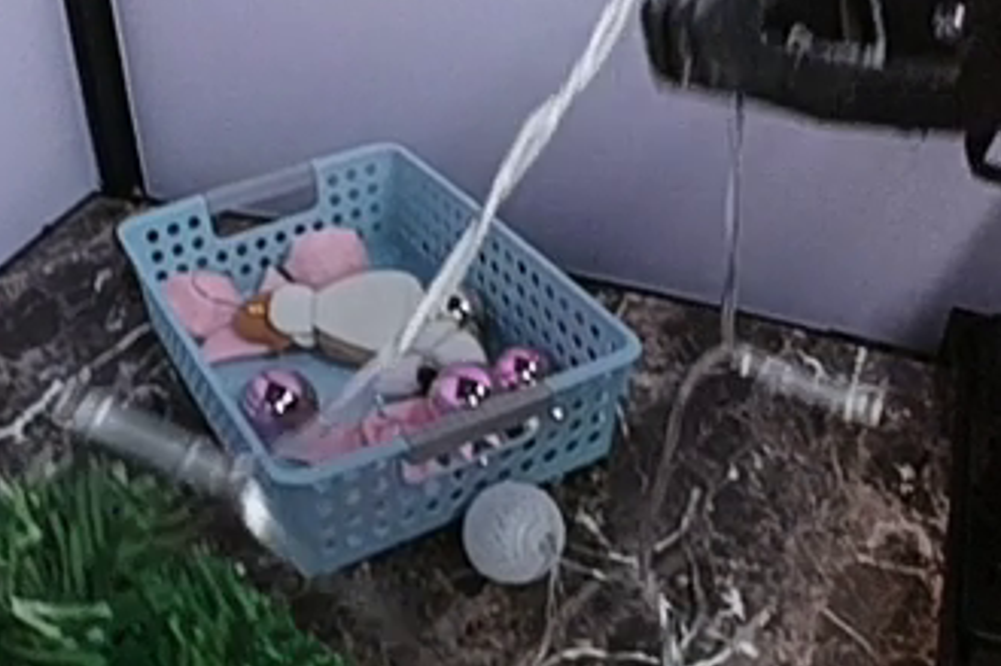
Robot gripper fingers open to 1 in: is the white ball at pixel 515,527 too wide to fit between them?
Yes
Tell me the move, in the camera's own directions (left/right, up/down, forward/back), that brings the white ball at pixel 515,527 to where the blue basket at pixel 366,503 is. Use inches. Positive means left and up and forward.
(2.8, 0.5, 0.4)
